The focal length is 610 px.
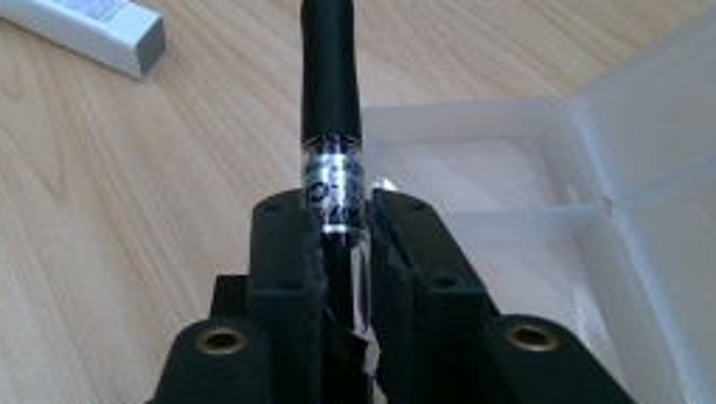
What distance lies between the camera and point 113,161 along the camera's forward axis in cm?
20.2

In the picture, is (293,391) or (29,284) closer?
(293,391)

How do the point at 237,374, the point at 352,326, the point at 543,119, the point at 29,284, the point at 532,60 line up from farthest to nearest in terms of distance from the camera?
the point at 532,60 > the point at 543,119 > the point at 29,284 > the point at 352,326 > the point at 237,374

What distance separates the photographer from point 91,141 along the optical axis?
20.4cm

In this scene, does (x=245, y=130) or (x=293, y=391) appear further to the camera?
(x=245, y=130)

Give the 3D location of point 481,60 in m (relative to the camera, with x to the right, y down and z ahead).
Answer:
(0.048, -0.056, 0.246)

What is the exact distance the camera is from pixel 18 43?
0.22m

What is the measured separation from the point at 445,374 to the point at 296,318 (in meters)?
0.02

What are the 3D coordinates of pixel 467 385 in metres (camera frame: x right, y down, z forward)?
(0.013, 0.022, 0.076)

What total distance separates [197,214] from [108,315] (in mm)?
43

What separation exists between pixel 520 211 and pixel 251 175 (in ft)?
0.29

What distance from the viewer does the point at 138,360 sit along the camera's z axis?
0.17 m

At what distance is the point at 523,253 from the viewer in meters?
0.20

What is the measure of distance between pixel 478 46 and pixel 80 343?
0.601 feet

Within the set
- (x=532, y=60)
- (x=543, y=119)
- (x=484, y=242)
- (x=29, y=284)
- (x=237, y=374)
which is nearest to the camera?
(x=237, y=374)

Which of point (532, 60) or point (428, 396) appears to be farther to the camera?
point (532, 60)

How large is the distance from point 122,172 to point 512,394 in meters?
0.17

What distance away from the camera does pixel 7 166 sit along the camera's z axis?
19.5 cm

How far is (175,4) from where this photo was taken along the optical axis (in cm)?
24.2

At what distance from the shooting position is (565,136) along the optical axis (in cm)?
21.4

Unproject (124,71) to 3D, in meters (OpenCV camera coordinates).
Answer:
(-0.086, -0.048, 0.217)

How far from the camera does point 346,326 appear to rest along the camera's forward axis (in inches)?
3.40

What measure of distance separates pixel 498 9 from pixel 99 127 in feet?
0.55
